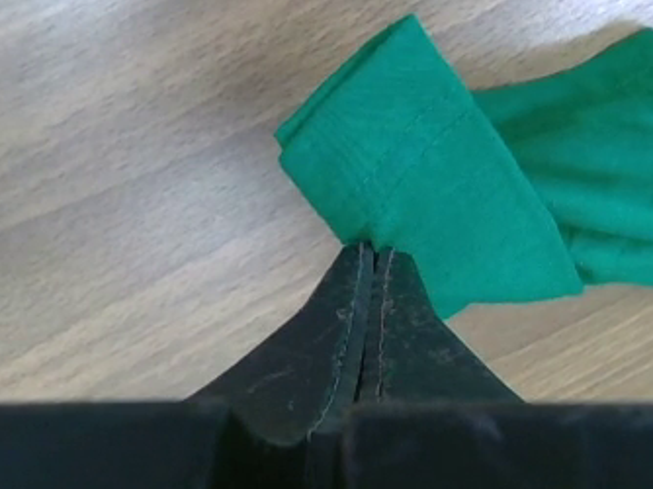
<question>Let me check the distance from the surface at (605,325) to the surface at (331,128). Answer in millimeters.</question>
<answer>My estimate is 139 mm.</answer>
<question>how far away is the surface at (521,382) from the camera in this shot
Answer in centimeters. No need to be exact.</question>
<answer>The camera is 24 cm from the surface at (521,382).</answer>
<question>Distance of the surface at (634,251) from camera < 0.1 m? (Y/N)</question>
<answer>N.</answer>
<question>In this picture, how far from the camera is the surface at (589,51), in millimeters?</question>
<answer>About 195 mm from the camera.</answer>
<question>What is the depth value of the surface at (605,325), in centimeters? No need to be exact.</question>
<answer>Around 24 cm.</answer>
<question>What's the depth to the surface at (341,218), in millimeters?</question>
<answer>Depth: 145 mm.</answer>
